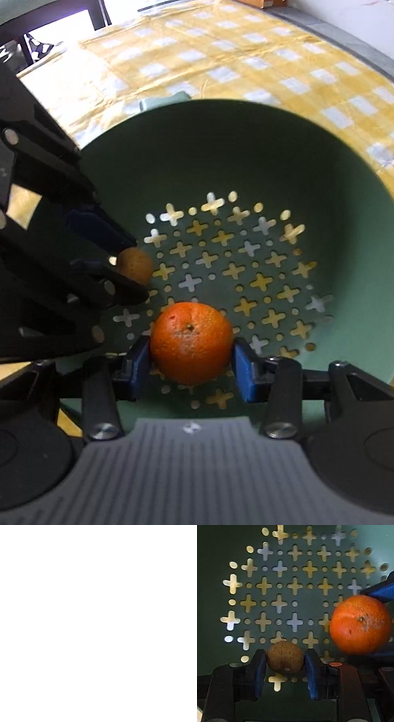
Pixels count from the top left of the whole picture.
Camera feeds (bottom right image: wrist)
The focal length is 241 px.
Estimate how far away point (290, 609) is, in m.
0.204
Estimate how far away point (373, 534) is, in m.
0.197
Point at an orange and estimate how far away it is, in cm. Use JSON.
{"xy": [361, 625], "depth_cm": 14.7}
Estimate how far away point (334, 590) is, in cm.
20.8
